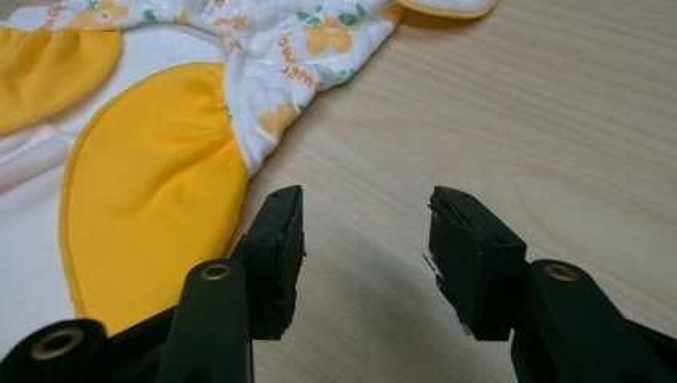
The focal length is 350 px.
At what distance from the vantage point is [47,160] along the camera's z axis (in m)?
0.159

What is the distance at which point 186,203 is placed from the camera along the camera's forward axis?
137mm

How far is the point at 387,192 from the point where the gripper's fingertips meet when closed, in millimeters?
32

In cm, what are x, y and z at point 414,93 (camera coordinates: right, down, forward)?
(3.7, -4.7, 16.7)

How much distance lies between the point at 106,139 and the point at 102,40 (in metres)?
0.079

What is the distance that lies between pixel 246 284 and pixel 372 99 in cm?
12.4

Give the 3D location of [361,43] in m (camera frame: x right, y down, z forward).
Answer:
(0.012, -0.075, 0.176)

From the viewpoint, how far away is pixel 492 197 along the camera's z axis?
13.8 cm

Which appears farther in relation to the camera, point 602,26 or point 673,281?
point 602,26

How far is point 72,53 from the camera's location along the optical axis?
0.612 ft

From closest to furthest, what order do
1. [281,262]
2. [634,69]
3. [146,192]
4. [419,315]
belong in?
[281,262] → [419,315] → [146,192] → [634,69]

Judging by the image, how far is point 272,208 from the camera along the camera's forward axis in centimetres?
8.4

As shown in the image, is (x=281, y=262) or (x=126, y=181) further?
(x=126, y=181)

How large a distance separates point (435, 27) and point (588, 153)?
0.101 meters

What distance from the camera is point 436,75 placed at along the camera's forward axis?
17.2 centimetres

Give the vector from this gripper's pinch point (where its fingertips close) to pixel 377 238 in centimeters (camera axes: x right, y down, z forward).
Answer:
(0.6, 1.1, 2.0)

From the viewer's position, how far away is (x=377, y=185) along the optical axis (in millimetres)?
143

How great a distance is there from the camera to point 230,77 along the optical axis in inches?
6.33

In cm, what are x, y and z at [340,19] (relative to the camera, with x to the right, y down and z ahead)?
(0.2, -8.9, 18.0)

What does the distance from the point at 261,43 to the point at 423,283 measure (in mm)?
139

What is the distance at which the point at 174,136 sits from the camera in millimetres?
153

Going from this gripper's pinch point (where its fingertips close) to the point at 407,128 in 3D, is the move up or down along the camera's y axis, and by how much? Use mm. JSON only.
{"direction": "up", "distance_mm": 35}

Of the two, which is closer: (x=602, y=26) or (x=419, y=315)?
(x=419, y=315)

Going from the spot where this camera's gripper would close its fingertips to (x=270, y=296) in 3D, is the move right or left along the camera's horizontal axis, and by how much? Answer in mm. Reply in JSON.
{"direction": "left", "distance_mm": 22}

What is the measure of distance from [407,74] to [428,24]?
41 mm

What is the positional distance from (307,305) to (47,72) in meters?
0.180

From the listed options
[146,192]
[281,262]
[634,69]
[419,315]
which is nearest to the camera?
[281,262]
